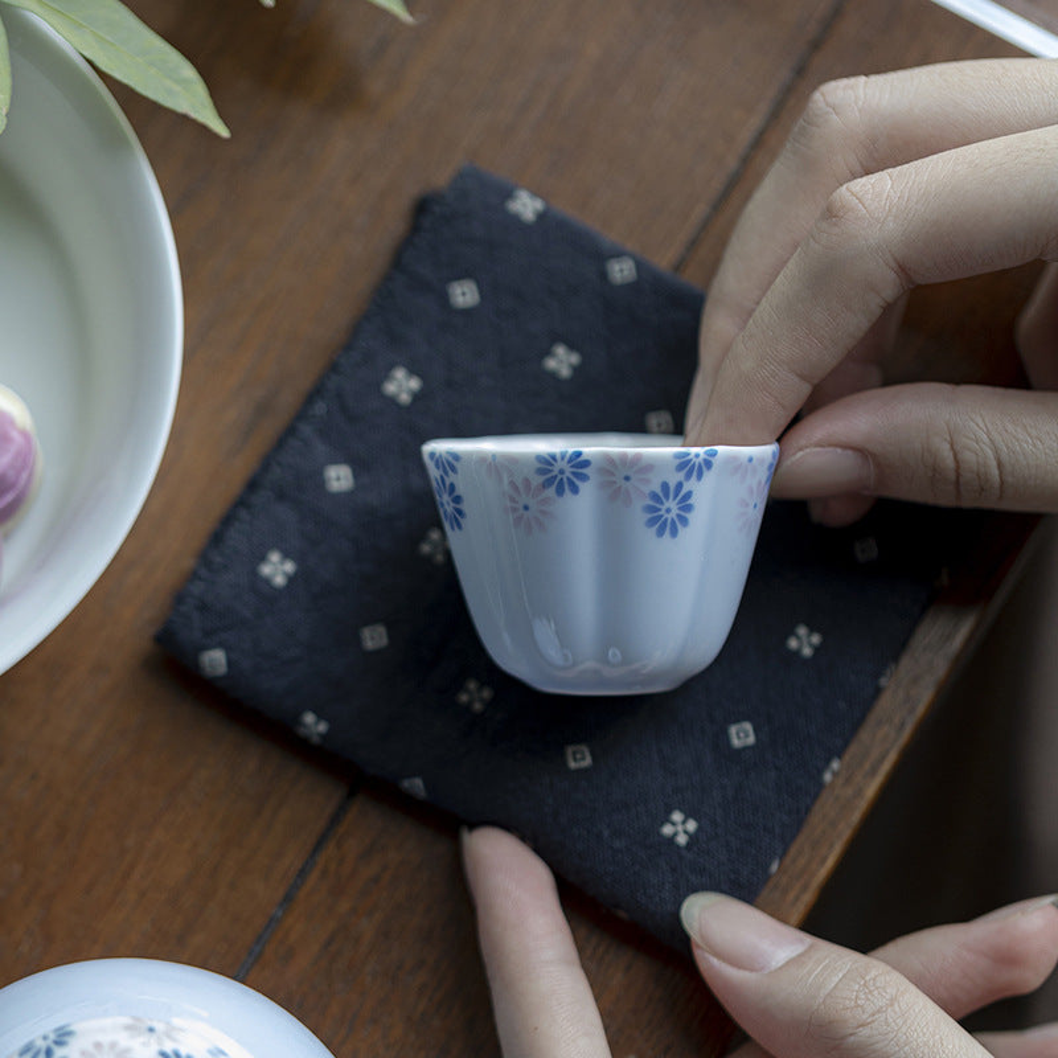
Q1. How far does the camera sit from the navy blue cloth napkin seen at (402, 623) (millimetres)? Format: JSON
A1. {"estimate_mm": 293}

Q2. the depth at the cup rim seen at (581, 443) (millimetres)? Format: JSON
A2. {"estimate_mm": 293}

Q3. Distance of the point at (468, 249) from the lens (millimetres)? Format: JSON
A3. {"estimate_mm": 298}

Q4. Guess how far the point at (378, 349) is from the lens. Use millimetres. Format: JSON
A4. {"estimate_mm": 296}

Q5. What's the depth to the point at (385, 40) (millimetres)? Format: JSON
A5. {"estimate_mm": 300}

